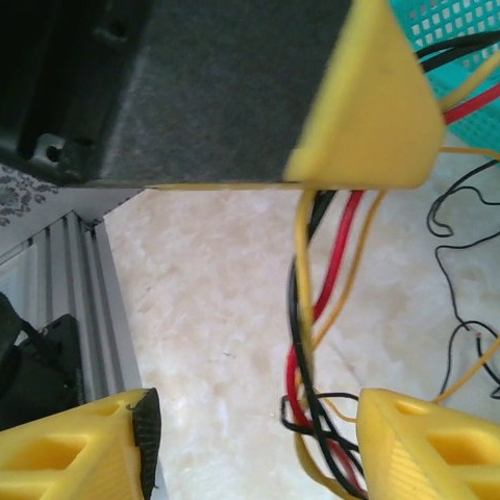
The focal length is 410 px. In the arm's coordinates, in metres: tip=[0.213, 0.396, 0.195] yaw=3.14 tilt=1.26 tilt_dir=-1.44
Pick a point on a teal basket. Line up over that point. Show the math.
Teal basket: pixel (429, 21)
Spot straight below the gripper: below the picture
Offset right in the picture ≈ 0.145 m
Offset up in the picture ≈ 0.394 m
Picture right, in the arm's axes = (cos(yaw), sin(yaw)) = (cos(3.14), sin(3.14)) = (-1.000, 0.002)
Picture up, in the arm's axes = (-sin(yaw), cos(yaw)) = (-0.002, -1.000)
Move = offset right · picture right + offset up · picture up = 0.145 · (-1.000, 0.002) + 0.394 · (-0.002, -1.000) = (-0.146, -0.394) m
Goal = tip + move = (0.213, 0.396) + (-0.146, -0.394) = (0.067, 0.002) m
Distance to move = √((-0.146)² + (-0.394)²) = 0.420 m
Lined up already (within 0.02 m)? 0.420 ≥ 0.02, so no
